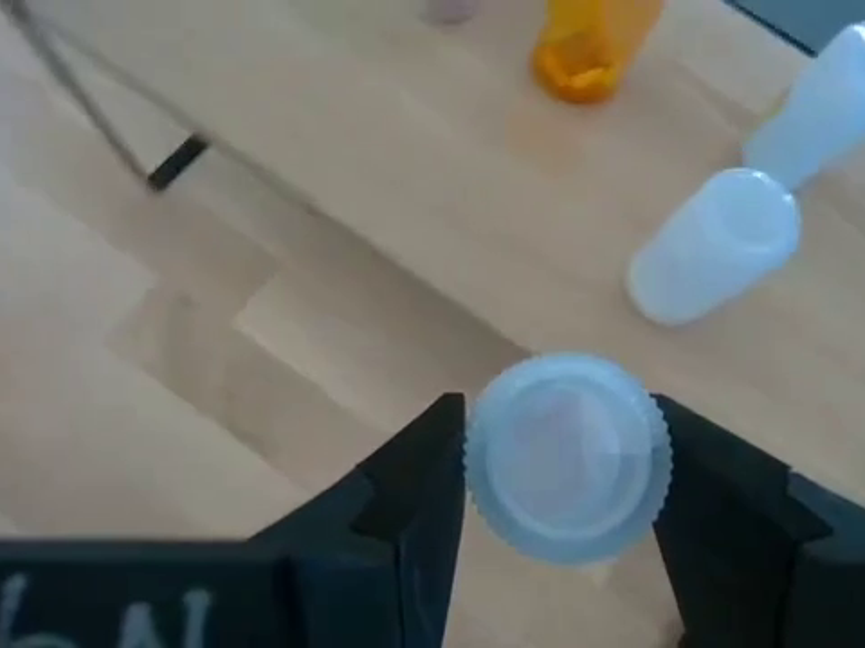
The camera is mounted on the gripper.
Question: check: width of the white medicine bottle < 2 inches?
[1] No [2] Yes
Answer: [2]

Question: Tell me how far into the scene the white medicine bottle sits, measured from the camera.
[1] 3.4 inches [2] 5.9 inches [3] 10.2 inches
Answer: [1]

